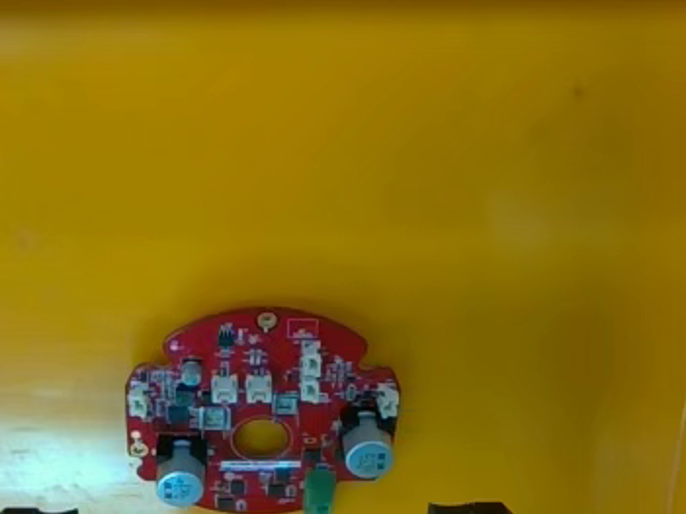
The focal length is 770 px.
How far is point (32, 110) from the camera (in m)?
0.235
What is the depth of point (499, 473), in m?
0.280
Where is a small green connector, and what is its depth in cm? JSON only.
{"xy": [319, 487], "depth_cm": 26.7}
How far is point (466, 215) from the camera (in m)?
0.251
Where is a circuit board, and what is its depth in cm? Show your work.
Pixel: (311, 382)
Edges: (128, 411), (397, 411)
Size in pixels = 397 - 128 = 269 px
True size: about 8.8 cm
Depth = focal length * true size / size in pixels = 770 * 8.8 / 269 = 25.2 cm
